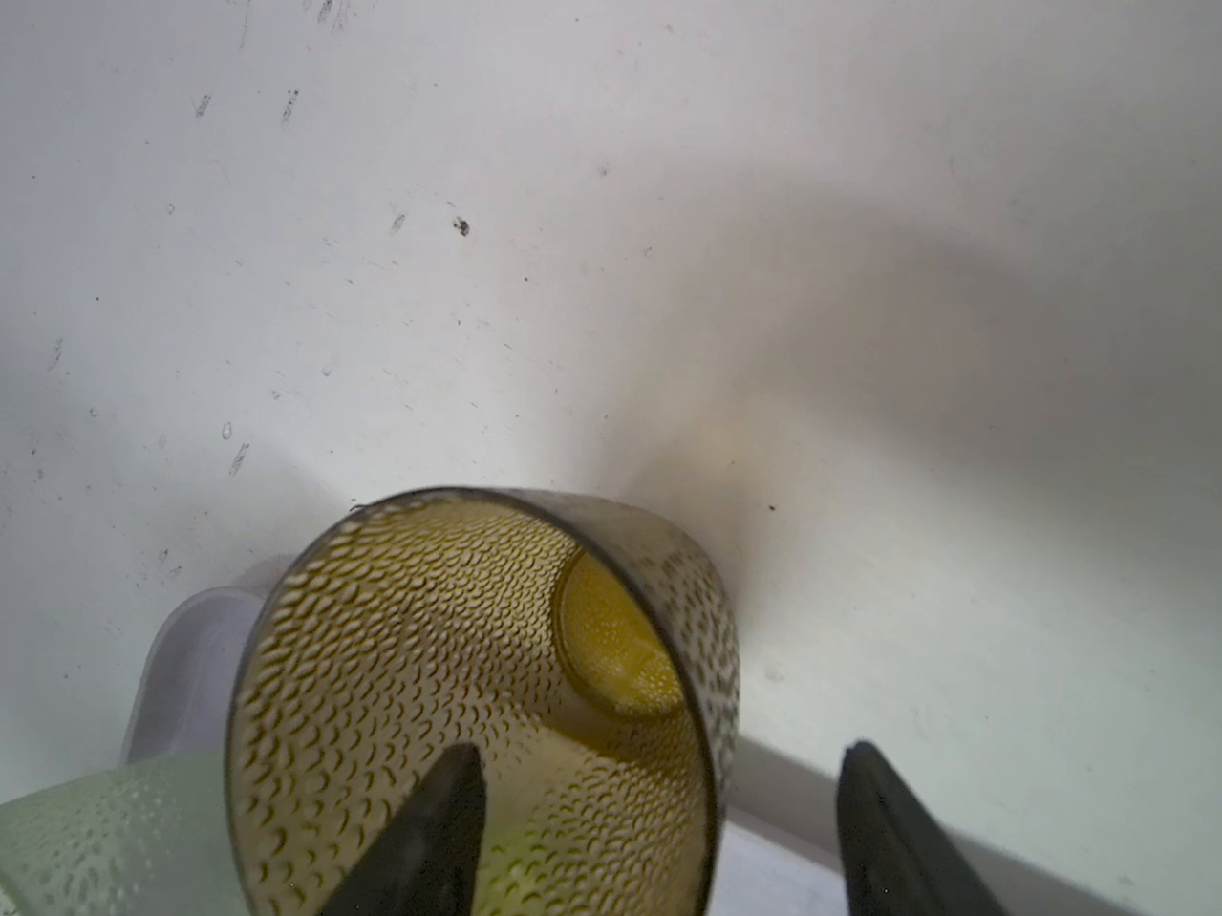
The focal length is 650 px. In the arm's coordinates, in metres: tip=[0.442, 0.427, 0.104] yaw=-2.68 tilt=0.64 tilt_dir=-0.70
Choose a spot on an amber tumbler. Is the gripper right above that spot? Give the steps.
Amber tumbler: at (522, 622)
Going straight down, the gripper lands at: (743, 643)
Error right in the image: about -0.054 m
Error up in the image: about 0.007 m
Image right, in the arm's axes = (cos(yaw), sin(yaw)) = (cos(-2.68), sin(-2.68)) = (-0.895, -0.445)
Image up, in the arm's axes = (-sin(yaw), cos(yaw)) = (0.445, -0.895)
Move = error right * image right + error up * image up = -0.054 * (-0.895, -0.445) + 0.007 * (0.445, -0.895) = (0.051, 0.018) m
New position = tip + move = (0.442, 0.427) + (0.051, 0.018) = (0.493, 0.445) m
Length of the move = sqrt(0.051^2 + 0.018^2) = 0.054 m
Lined up (within 0.02 m)? 0.054 >= 0.02, so no
